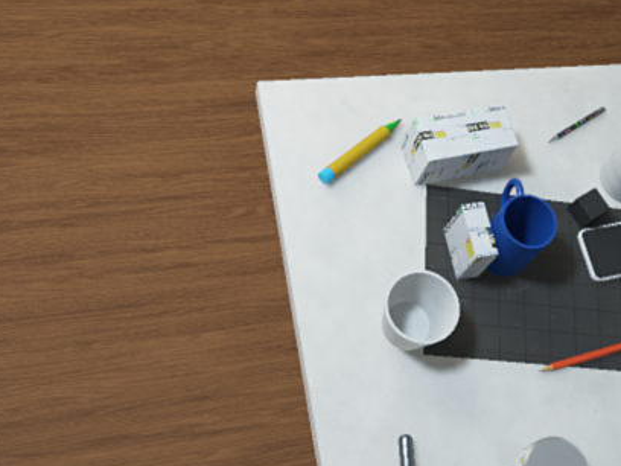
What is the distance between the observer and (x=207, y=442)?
205.2 cm

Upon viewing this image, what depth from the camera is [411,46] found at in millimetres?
2466

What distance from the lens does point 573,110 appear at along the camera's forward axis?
1386 millimetres

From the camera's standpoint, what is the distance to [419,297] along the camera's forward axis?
1.226 m

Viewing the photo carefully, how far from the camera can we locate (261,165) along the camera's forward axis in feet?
7.509

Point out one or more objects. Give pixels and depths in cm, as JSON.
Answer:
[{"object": "screwdriver", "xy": [407, 463], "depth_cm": 115.5}]

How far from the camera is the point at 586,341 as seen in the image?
4.140ft

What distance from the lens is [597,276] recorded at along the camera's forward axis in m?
1.289
